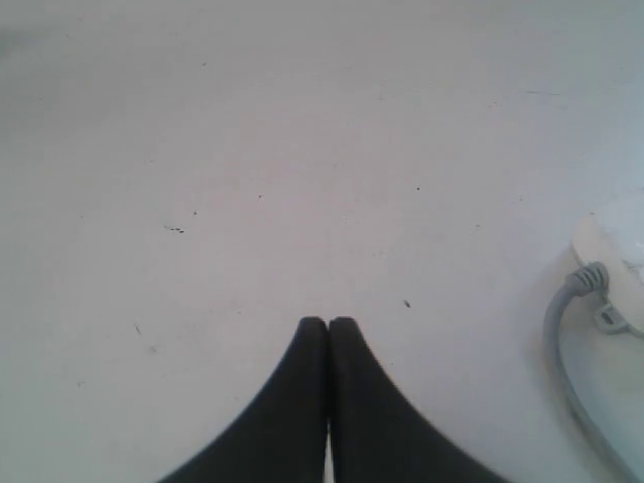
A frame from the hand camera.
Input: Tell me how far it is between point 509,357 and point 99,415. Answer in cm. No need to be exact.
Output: 19
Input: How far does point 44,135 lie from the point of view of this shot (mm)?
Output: 388
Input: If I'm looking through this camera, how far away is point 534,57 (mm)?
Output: 390
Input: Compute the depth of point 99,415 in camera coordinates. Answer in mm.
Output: 238
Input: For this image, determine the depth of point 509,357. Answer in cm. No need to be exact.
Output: 24
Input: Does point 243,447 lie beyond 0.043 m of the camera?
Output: Yes
